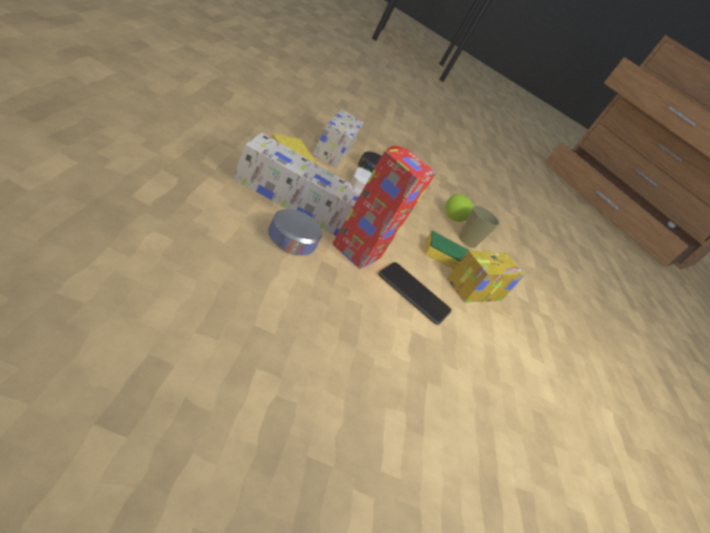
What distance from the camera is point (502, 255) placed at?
968 mm

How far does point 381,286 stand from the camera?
83.6 cm

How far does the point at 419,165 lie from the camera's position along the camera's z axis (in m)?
0.775

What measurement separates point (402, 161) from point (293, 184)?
206 mm

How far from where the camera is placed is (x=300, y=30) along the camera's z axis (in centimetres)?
181.6

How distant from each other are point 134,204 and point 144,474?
40.0cm

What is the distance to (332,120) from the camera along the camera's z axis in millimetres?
1071

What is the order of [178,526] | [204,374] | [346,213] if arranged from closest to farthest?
[178,526] → [204,374] → [346,213]

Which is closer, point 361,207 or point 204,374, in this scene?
point 204,374

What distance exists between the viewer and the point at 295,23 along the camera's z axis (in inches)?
73.05

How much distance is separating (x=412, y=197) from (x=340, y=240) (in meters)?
0.150

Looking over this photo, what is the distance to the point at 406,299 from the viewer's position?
0.836 metres

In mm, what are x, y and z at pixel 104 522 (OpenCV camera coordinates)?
(-206, 211, 402)

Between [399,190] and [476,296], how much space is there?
11.68 inches

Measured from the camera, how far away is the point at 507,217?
4.557 feet

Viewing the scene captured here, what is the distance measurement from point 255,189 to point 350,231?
19.0 cm

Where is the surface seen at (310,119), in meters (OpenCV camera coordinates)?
(-0.112, -0.372, 1.235)

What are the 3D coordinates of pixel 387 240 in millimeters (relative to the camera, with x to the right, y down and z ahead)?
(58, -46, 845)

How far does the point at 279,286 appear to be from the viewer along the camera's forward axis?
715 mm

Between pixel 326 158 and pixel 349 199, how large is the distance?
0.267 metres

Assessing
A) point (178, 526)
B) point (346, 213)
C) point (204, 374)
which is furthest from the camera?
point (346, 213)

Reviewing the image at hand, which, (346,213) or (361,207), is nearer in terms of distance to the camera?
(361,207)
